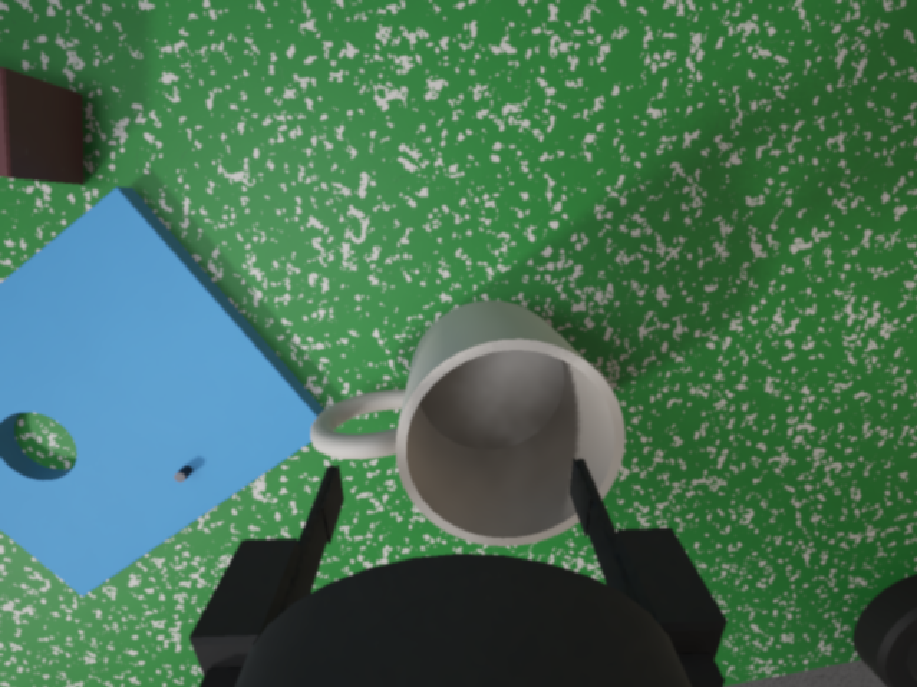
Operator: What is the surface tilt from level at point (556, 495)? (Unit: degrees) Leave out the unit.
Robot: 90
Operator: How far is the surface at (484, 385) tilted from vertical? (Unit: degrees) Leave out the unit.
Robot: 90
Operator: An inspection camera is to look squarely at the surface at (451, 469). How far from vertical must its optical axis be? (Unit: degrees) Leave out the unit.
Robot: 90
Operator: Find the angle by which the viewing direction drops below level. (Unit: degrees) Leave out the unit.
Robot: 74
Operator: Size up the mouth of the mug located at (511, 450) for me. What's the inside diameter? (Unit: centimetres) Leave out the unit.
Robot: 7.9
